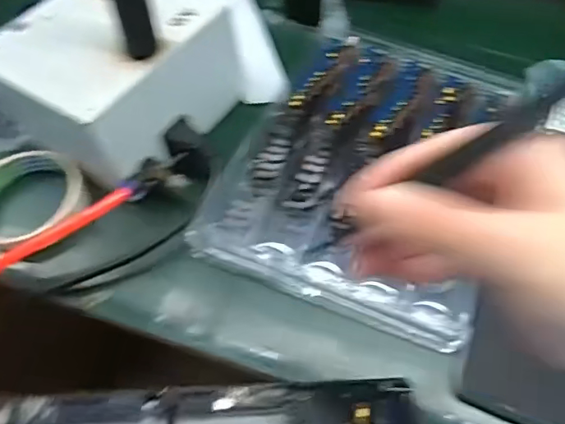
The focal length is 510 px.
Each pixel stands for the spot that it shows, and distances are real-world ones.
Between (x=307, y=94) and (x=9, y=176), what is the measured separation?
0.263 metres

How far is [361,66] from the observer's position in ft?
1.599

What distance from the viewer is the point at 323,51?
1.656ft

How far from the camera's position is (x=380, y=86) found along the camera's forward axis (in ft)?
1.541

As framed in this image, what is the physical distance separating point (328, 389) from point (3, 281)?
30.5cm

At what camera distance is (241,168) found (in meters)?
0.435

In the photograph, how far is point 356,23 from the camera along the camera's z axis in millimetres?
710

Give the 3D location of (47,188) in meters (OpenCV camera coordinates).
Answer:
(-0.206, -0.023, 0.503)

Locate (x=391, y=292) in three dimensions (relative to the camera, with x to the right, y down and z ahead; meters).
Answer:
(0.082, 0.058, 0.370)

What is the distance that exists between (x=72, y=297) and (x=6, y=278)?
66 millimetres

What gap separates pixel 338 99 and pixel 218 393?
294mm

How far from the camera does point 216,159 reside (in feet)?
1.442

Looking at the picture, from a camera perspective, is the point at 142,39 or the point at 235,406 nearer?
the point at 235,406

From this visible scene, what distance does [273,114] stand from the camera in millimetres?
455

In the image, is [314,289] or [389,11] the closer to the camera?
[314,289]

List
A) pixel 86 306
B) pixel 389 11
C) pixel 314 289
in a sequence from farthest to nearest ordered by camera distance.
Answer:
1. pixel 389 11
2. pixel 86 306
3. pixel 314 289

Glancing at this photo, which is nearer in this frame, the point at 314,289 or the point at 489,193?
the point at 489,193

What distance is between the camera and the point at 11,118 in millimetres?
494

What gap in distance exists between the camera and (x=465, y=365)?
0.346 metres

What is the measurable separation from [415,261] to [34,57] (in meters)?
0.354

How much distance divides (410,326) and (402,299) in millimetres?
20

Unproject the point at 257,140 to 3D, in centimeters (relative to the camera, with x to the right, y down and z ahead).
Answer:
(-1.8, -6.2, 44.4)

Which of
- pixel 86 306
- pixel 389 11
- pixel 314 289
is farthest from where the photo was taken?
pixel 389 11
